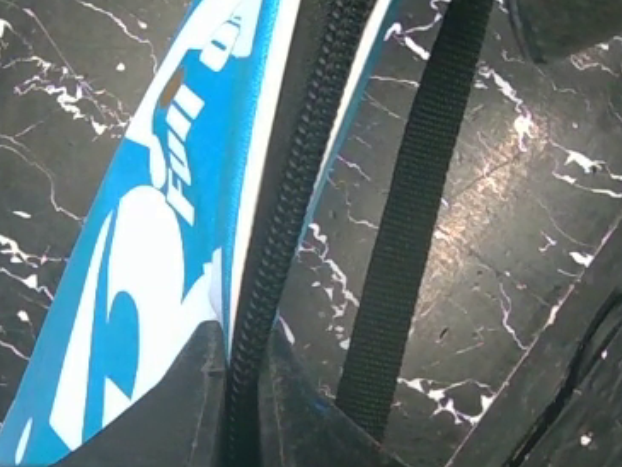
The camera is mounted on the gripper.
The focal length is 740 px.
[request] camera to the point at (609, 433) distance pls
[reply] 451 mm
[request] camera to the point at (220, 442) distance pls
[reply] 93 mm
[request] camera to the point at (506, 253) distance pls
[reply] 440 mm
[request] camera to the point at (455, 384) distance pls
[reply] 441 mm
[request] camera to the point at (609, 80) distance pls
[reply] 440 mm
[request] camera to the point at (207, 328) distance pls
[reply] 133 mm
